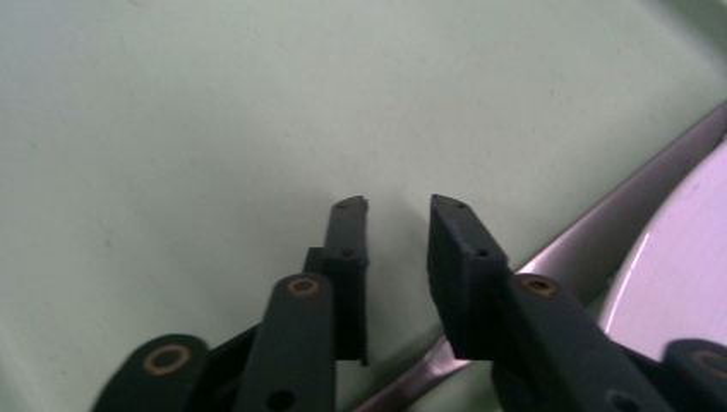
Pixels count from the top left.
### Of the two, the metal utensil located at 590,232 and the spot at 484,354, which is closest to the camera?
Should be the spot at 484,354.

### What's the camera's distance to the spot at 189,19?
The spot at 189,19 sits about 14.2 cm away.

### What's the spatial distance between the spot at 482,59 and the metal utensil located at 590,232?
I get 6.8 cm.

